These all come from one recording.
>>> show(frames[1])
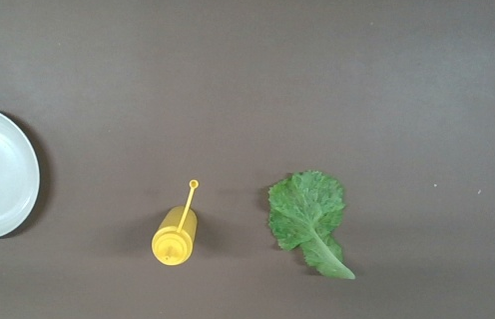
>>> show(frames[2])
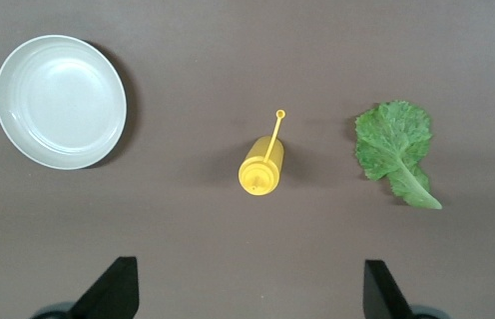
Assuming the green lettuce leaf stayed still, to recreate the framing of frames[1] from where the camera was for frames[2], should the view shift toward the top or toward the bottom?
toward the top
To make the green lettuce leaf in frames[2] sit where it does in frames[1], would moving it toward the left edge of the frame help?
yes
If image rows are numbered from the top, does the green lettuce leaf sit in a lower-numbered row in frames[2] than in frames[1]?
yes
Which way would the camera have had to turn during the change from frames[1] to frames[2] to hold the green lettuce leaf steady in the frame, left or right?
right
